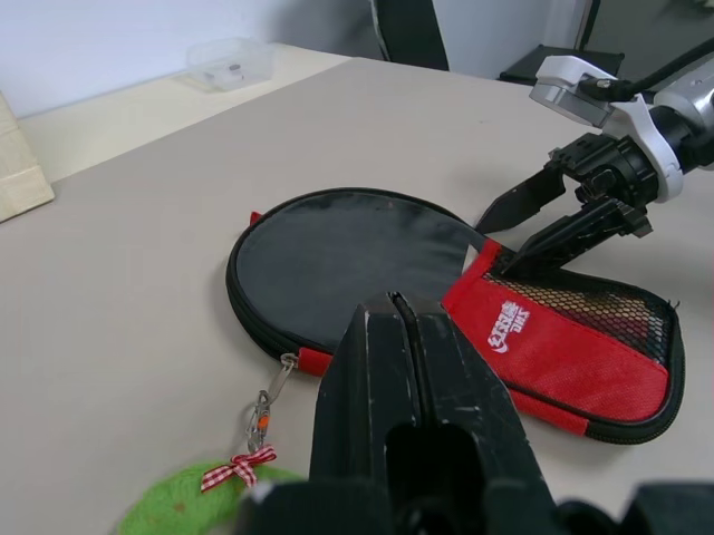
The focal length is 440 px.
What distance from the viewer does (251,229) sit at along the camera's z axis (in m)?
0.336

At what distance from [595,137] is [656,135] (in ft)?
0.128

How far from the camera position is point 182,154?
1.602ft

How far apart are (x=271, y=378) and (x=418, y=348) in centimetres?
19.1

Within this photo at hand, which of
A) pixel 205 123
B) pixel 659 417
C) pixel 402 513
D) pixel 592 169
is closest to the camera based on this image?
pixel 402 513

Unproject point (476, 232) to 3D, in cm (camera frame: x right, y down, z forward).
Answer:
(8.9, -2.7, 32.6)

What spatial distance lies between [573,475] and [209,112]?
588mm

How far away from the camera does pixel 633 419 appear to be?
0.200 meters

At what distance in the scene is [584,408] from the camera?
0.673 feet

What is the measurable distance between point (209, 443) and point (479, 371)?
191 mm

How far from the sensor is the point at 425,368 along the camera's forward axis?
68 millimetres

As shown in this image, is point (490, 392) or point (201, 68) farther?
point (201, 68)

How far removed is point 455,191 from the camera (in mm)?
403

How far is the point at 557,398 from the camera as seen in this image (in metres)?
0.209

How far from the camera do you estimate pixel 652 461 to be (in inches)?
8.37

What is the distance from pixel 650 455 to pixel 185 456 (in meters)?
0.230

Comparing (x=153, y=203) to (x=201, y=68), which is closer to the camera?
(x=153, y=203)

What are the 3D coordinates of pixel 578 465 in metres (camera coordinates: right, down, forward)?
(0.108, 0.096, 0.212)

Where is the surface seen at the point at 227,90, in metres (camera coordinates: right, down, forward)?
(-0.198, -0.273, 0.667)

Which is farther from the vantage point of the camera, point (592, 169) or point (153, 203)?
point (153, 203)

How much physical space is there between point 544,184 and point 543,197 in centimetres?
1.1

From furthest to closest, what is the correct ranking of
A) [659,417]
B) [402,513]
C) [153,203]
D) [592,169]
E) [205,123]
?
1. [205,123]
2. [153,203]
3. [592,169]
4. [659,417]
5. [402,513]

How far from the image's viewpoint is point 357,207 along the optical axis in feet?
1.179
